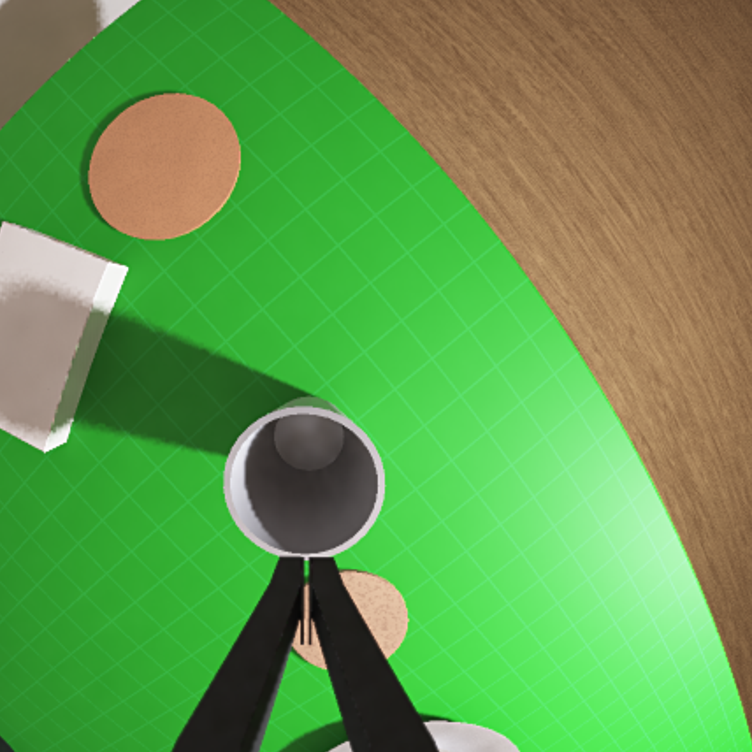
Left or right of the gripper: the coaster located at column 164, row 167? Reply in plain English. Left.
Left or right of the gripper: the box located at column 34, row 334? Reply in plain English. Left.
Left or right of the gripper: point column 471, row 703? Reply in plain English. Right.
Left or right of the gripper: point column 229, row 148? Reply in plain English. Left.
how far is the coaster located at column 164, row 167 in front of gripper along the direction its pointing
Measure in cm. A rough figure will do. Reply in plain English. About 16 cm.
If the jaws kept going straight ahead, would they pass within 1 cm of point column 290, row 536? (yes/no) no
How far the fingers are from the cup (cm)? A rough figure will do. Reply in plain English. Roughly 14 cm.
